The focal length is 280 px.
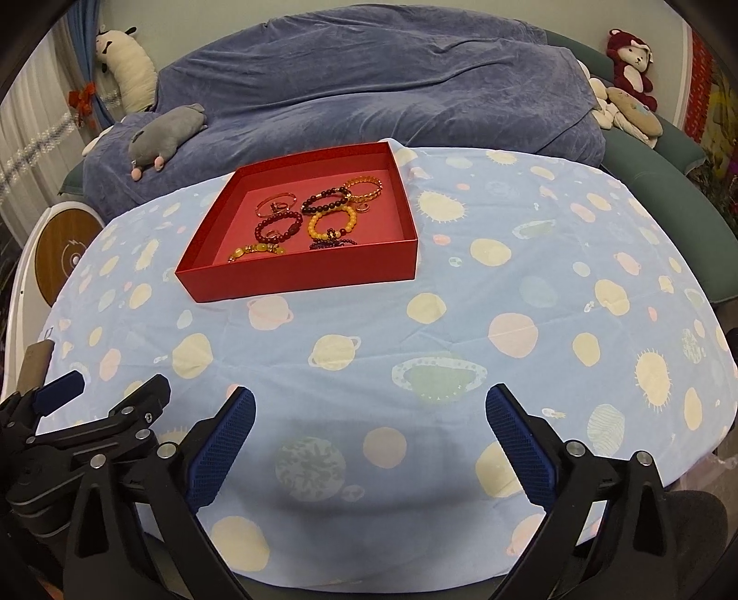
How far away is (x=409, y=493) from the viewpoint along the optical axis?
0.162m

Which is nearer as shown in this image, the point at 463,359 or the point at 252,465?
the point at 252,465

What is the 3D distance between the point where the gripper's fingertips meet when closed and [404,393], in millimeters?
85

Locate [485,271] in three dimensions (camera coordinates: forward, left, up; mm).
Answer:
(270, -115, 40)

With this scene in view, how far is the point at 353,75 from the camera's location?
90.9 cm

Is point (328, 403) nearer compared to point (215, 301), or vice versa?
point (328, 403)

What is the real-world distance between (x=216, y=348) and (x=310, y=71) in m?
1.258

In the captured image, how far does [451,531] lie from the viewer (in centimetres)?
14.2

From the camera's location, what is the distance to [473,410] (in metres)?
0.192

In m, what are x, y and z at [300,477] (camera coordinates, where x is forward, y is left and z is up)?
(0.173, 0.050, -0.117)

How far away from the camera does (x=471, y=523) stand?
143 mm

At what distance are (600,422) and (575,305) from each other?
12.1 centimetres

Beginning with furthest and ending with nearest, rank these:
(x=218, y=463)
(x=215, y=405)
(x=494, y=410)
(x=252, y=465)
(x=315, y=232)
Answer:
(x=315, y=232) → (x=215, y=405) → (x=252, y=465) → (x=494, y=410) → (x=218, y=463)

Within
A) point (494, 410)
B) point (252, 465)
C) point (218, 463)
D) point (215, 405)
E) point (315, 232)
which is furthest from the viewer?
point (315, 232)

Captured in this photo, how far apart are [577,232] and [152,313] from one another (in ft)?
1.819

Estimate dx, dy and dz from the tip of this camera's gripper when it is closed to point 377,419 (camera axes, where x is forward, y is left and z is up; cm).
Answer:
(6.7, -0.4, -4.2)

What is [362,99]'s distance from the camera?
84.6cm

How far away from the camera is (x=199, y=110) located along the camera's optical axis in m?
0.921

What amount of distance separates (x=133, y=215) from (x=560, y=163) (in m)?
0.944

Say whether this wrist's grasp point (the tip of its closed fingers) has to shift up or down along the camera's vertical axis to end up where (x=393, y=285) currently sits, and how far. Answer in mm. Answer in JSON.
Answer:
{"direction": "up", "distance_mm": 61}

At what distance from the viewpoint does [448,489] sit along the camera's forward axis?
0.161 metres

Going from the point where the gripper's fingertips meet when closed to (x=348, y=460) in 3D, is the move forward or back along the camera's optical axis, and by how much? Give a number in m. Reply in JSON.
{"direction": "forward", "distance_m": 0.050}

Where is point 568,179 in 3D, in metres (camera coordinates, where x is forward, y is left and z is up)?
(0.389, -0.361, 0.240)

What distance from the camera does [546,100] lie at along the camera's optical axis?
75.4 centimetres

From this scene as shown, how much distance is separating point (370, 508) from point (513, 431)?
0.125 m

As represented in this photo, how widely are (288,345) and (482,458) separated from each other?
179 mm
